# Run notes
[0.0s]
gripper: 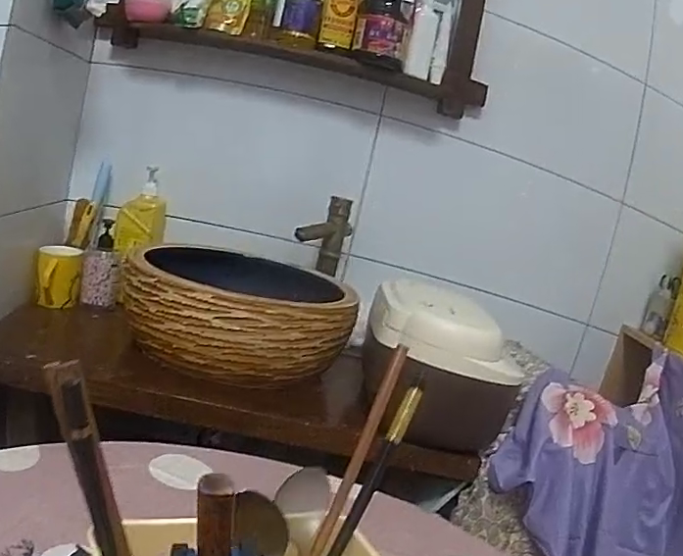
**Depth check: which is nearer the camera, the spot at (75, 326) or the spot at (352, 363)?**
spot at (75, 326)

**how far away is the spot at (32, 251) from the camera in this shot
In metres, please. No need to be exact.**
0.99

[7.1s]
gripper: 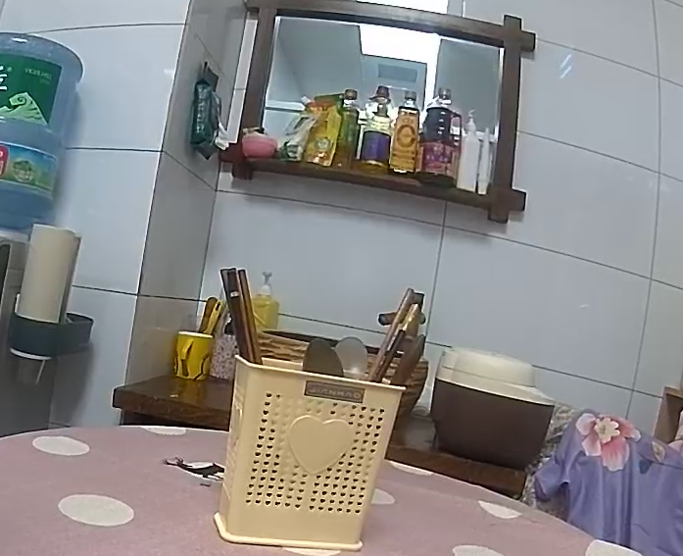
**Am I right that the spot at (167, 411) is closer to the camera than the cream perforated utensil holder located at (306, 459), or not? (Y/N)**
N

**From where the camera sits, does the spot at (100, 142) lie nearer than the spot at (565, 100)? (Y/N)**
Y

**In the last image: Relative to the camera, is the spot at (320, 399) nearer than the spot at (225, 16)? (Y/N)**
Y

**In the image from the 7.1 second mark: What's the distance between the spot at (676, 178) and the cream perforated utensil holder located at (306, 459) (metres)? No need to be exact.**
1.48

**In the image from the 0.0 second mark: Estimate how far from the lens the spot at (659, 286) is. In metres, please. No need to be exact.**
1.32

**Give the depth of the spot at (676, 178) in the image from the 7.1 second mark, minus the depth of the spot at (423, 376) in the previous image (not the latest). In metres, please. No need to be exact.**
0.76

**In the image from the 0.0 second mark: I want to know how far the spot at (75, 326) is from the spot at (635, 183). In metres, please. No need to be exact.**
1.23

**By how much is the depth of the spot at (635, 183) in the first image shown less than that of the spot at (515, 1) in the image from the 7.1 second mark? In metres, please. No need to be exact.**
0.26

